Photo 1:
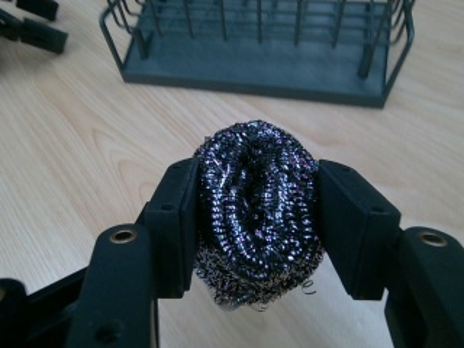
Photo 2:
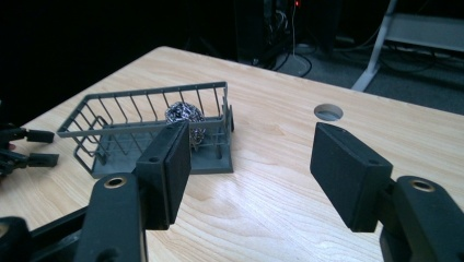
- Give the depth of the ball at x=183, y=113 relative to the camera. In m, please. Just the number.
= 0.315
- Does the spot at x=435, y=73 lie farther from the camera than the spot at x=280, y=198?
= Yes
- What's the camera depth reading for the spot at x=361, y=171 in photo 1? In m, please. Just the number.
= 0.217
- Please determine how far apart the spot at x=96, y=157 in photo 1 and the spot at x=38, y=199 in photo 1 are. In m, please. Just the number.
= 0.050
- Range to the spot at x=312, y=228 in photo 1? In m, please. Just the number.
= 0.094
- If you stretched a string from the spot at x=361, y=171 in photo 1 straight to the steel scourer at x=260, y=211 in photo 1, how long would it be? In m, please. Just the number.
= 0.147
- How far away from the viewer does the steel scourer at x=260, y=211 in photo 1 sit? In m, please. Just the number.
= 0.095
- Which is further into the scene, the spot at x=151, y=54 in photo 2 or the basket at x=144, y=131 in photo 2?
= spot at x=151, y=54 in photo 2
